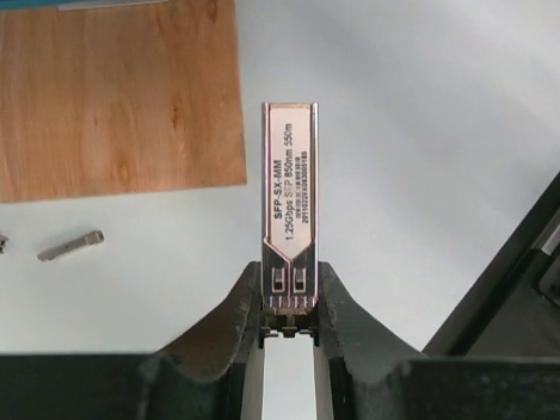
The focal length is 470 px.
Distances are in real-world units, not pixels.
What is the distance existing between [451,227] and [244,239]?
0.192 metres

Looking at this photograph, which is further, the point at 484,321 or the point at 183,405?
the point at 484,321

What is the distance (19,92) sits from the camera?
423 millimetres

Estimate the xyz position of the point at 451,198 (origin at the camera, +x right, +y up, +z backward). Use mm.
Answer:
(160, 11, -428)

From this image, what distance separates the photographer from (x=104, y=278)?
0.425 m

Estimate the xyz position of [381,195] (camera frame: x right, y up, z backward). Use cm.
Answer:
(9.4, 1.4, -42.8)

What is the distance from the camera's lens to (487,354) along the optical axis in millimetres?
417

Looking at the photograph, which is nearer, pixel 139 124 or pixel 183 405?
pixel 183 405

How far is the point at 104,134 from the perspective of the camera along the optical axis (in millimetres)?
420

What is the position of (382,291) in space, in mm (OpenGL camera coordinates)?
(95, -75, -425)

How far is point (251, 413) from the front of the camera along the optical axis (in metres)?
0.080

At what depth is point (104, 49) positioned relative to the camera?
1.389ft

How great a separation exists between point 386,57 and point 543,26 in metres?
0.156

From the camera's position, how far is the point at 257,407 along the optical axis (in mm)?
89

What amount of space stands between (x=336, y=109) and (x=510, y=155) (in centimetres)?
17.0

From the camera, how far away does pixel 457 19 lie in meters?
0.434

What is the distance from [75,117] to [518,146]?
1.337 feet

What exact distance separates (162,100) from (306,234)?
337mm

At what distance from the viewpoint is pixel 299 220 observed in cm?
12.2

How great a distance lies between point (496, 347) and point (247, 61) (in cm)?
34.9

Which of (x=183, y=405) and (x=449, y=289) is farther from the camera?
(x=449, y=289)
